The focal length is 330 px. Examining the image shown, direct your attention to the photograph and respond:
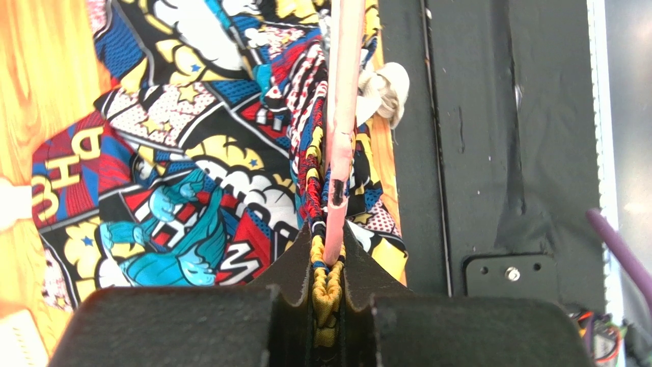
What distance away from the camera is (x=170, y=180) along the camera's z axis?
0.917ft

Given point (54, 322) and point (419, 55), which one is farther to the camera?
point (54, 322)

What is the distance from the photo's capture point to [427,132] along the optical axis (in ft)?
0.925

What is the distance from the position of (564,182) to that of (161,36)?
1.137 ft

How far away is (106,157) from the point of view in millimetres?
276

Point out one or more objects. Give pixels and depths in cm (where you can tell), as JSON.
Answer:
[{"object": "shorts", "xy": [184, 191], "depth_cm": 28.1}, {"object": "hanger", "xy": [342, 115]}]

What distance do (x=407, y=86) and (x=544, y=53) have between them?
0.354 feet

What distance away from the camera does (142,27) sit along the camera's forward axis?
27.0 centimetres

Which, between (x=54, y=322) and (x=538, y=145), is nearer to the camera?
(x=538, y=145)

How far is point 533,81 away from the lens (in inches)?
10.14

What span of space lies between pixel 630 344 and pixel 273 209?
30.5 cm

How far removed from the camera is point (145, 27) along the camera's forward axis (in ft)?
0.885

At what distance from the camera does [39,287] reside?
348 mm

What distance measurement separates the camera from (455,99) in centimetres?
27.1

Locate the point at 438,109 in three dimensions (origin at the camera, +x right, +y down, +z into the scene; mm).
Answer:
(90, -64, 275)

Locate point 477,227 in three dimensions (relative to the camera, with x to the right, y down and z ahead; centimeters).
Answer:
(12.3, 3.4, 27.6)

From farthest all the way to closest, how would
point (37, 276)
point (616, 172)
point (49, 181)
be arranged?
point (37, 276), point (49, 181), point (616, 172)

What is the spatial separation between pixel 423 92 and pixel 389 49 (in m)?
0.047
